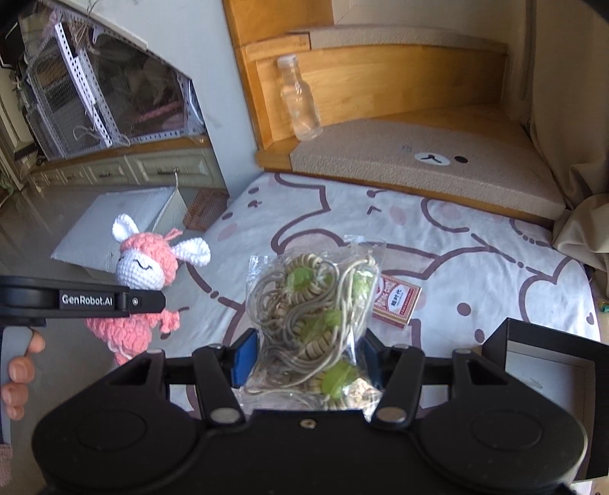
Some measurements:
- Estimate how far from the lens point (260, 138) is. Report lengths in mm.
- Around 544 mm.
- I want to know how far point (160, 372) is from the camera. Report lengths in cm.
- Around 7.0 cm.
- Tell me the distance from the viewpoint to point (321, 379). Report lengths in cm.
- Around 11.1 cm.
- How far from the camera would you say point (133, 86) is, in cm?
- Around 58.2 cm.
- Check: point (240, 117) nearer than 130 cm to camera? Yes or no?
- Yes.
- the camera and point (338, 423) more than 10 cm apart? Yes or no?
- No.
